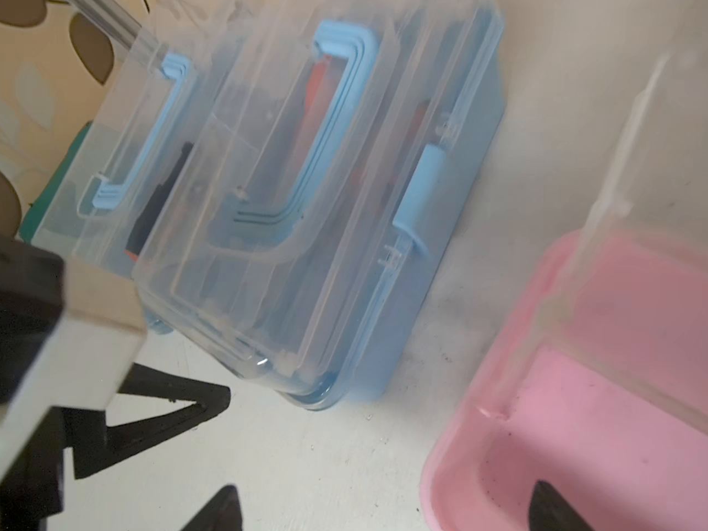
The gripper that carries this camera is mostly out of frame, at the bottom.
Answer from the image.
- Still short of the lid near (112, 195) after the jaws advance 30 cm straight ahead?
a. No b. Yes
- a. No
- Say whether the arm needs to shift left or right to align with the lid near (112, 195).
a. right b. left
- b. left
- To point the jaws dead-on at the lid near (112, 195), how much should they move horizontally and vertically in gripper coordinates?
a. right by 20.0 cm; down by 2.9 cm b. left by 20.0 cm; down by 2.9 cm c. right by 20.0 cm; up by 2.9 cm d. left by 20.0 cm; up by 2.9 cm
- d. left by 20.0 cm; up by 2.9 cm
